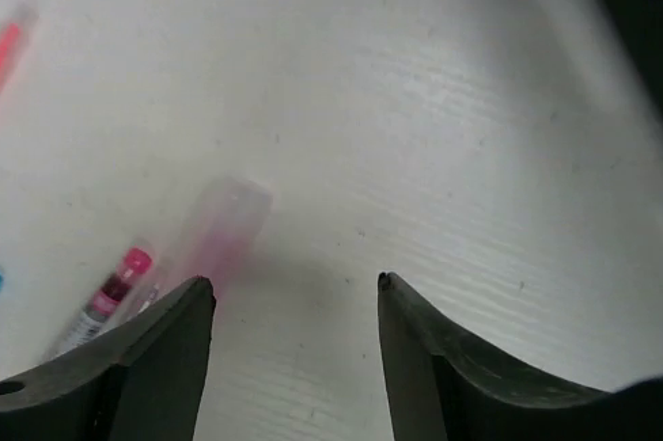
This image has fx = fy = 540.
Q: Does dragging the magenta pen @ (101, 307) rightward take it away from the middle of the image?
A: no
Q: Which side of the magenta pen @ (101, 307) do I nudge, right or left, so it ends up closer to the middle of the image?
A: left
